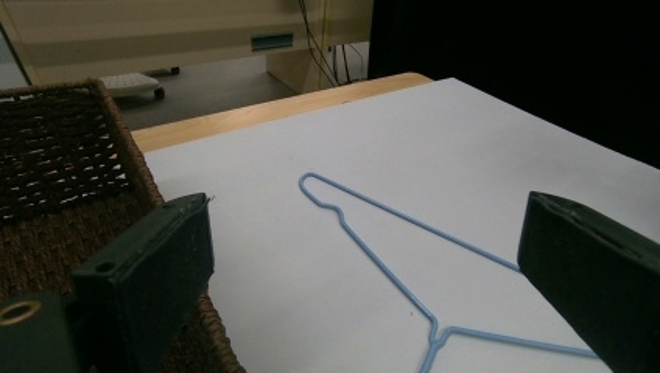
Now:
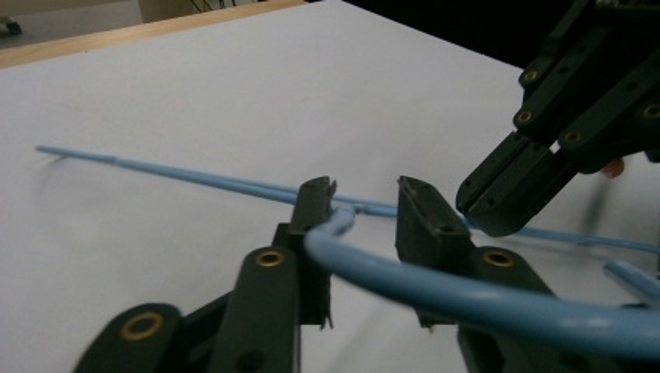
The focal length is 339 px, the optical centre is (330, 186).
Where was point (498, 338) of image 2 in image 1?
on the gripper
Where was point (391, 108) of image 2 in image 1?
[505, 179]
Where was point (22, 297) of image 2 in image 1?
[296, 271]
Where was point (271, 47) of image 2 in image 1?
[408, 120]
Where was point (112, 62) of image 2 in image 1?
[305, 127]
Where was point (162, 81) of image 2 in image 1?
[339, 143]
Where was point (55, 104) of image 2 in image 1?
[279, 155]
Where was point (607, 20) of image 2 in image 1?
out of view
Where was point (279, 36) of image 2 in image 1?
[413, 111]
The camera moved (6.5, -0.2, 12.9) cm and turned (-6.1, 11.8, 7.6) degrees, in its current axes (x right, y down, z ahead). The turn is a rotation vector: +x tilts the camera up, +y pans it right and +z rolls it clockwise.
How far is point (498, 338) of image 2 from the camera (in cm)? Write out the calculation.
Match in image 1: it moves with the camera, so can't triangulate
Depth ≈ 5.9 cm
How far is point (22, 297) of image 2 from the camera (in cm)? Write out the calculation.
Match in image 1: (296, 271)
Lens distortion: small
With the camera's turn undone = (296, 271) rotated by (6.1, -11.8, -7.6) degrees = (234, 245)
Disparity in x = 234 − 22 = 212 px
Pixels from centre = 234 − 330 = -96 px
Depth = (focal length × move right − pixels from centre × move ahead) / disparity = (339 × 6.5 − (-96) × 12.9) / 212 = (2203.5 − (-1238.4)) / 212 = 3441.9 / 212 = 16.2 cm
